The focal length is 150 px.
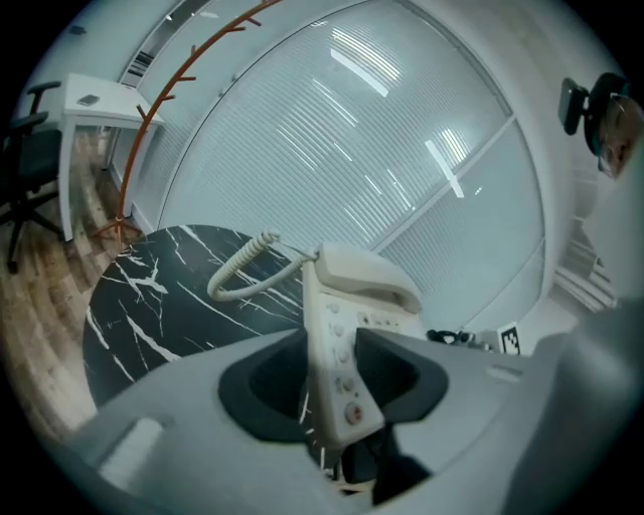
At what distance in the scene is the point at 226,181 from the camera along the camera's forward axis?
581mm

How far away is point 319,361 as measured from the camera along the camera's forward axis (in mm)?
100

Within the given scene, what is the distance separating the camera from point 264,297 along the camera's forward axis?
0.52 meters

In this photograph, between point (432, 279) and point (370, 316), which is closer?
point (370, 316)

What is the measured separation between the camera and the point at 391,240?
0.76 m

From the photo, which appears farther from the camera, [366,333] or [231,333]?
[231,333]

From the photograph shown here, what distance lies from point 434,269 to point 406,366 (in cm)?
99.2

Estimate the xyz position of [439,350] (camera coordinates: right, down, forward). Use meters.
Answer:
(0.063, 0.052, 0.064)

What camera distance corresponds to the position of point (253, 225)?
67.1 centimetres

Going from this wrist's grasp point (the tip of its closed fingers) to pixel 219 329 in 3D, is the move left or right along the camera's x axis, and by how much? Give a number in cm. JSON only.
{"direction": "left", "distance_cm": 27.4}

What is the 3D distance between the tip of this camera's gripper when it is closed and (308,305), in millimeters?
27

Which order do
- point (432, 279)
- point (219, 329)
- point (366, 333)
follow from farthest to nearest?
point (432, 279) > point (219, 329) > point (366, 333)

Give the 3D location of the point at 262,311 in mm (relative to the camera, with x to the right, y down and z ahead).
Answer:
(-211, 183, 468)

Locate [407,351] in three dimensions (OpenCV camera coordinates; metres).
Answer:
(0.045, 0.053, 0.071)

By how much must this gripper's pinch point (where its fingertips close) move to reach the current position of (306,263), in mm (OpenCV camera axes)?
(-25, -48, 22)

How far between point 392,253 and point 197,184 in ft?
3.46

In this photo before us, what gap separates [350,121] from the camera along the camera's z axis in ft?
1.78

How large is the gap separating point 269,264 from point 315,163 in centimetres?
49.7

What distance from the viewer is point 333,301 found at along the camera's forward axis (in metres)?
0.12

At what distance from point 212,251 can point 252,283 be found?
0.18m

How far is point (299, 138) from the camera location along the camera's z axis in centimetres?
55.2

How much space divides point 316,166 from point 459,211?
83.5 centimetres

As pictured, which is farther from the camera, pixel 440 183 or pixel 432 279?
pixel 432 279

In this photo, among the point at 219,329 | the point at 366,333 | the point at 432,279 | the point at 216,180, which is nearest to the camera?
the point at 366,333

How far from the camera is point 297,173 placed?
0.61 meters

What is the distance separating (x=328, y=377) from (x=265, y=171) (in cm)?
73.0

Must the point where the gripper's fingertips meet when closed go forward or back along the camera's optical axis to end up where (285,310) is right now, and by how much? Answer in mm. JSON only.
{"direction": "forward", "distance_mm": 441}
